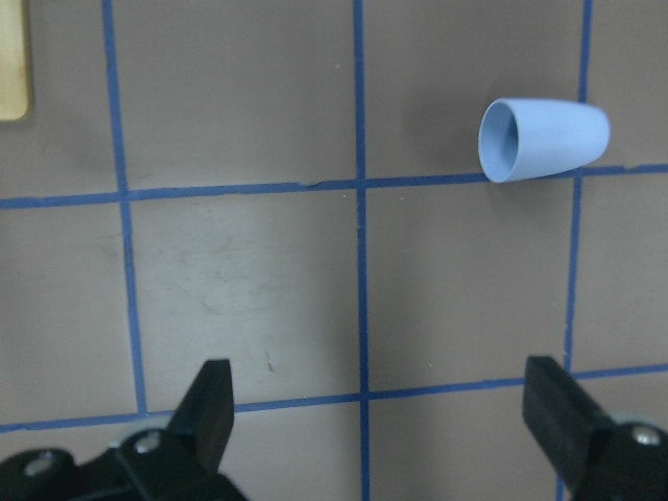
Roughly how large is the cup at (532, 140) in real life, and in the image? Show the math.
Physical size ≈ 12.3 cm
Endpoints: (478, 140), (609, 140)
Size in pixels = 609 - 478 = 131 px
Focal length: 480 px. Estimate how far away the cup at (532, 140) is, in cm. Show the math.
Depth = focal length * physical size / size in pixels = 480 * 12.3 / 131 = 45.1 cm
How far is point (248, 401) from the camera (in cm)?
47.8
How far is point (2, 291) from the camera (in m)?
0.419
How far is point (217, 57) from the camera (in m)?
0.442
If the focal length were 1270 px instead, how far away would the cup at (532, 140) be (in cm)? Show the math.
Depth = focal length * physical size / size in pixels = 1270 * 12.3 / 131 = 119.2 cm
